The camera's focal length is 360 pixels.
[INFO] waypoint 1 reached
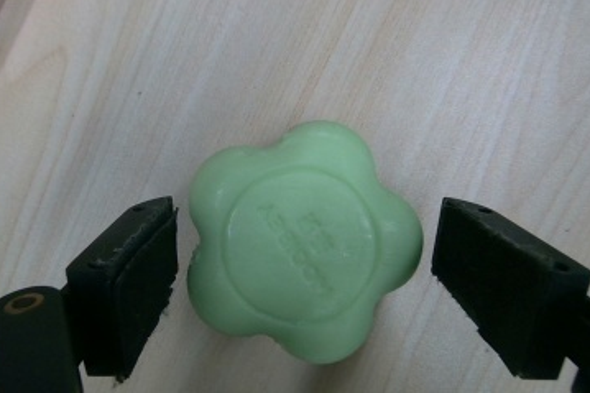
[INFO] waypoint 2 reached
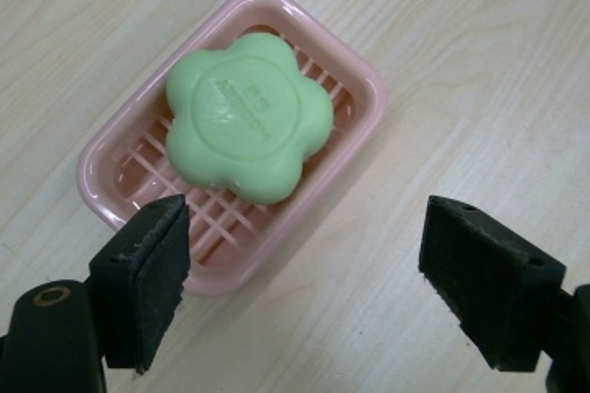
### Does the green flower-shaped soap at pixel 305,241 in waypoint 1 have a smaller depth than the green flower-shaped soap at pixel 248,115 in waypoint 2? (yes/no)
Yes

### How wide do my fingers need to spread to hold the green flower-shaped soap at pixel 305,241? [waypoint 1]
~0.062 m

